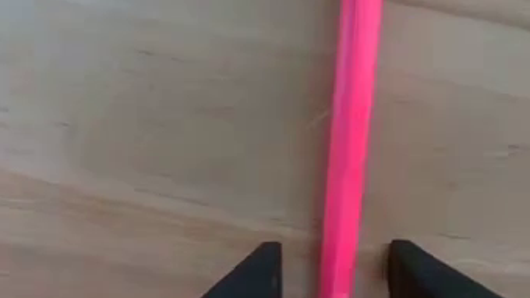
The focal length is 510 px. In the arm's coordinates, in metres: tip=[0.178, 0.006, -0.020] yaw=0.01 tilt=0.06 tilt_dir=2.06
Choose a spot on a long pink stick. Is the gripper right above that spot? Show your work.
Long pink stick: at (351, 153)
Where the gripper would land: (342, 261)
Offset right in the picture ≈ 0.000 m
Offset up in the picture ≈ 0.026 m
Picture right, in the arm's axes = (cos(yaw), sin(yaw)) = (cos(0.01), sin(0.01)) = (1.000, 0.010)
Picture up, in the arm's axes = (-sin(yaw), cos(yaw)) = (-0.010, 1.000)
Move = offset right * picture right + offset up * picture up = 0.000 * (1.000, 0.010) + 0.026 * (-0.010, 1.000) = (0.000, 0.026) m
Target = tip + move = (0.178, 0.006) + (0.000, 0.026) = (0.178, 0.032) m
Distance to move = sqrt(0.000^2 + 0.026^2) = 0.026 m
Lined up (within 0.02 m)? 0.026 >= 0.02, so no
